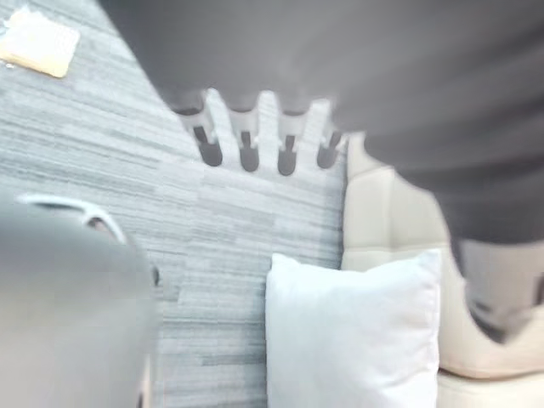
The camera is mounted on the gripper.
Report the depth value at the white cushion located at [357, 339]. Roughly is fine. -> 37cm, roughly.
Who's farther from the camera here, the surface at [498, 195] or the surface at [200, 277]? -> Looks like the surface at [200, 277].
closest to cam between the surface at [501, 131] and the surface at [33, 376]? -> The nearer one is the surface at [501, 131].
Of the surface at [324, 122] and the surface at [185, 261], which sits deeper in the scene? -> Looks like the surface at [324, 122].
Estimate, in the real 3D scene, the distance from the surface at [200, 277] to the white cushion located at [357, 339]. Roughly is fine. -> About 34cm apart.
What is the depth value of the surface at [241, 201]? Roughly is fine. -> Roughly 63cm from the viewpoint.
